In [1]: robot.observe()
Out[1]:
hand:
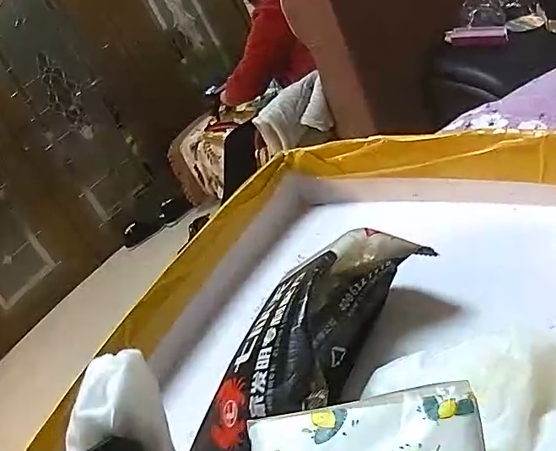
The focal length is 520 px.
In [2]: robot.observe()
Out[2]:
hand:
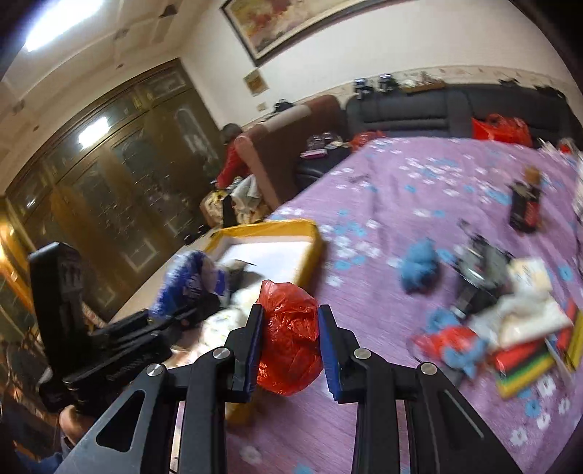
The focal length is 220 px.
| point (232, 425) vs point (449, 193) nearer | point (232, 425) |
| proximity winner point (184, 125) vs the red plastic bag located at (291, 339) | the red plastic bag located at (291, 339) |
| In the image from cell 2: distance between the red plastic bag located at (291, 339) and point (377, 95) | 173 centimetres |
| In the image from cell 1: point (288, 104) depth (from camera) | 144 centimetres |
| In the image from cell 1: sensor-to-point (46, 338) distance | 254 centimetres |
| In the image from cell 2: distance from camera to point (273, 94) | 201 centimetres |
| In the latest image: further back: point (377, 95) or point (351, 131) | point (351, 131) |
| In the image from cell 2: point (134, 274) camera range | 258 centimetres |
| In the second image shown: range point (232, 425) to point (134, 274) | 317 centimetres |
